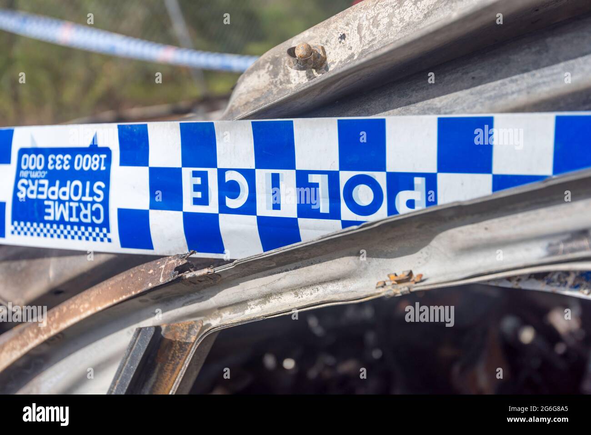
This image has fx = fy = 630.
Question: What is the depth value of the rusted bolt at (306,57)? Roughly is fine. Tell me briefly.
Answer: Somewhere near 0.33 m.

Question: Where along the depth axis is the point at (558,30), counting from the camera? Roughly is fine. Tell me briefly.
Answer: Close to 0.29 m.

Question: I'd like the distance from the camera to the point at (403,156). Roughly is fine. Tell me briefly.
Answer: I'd say 0.30 m.

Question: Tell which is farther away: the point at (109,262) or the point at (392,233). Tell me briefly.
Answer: The point at (109,262) sits farther back.

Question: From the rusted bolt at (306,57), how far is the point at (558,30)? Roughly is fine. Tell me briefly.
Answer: Around 0.12 m.

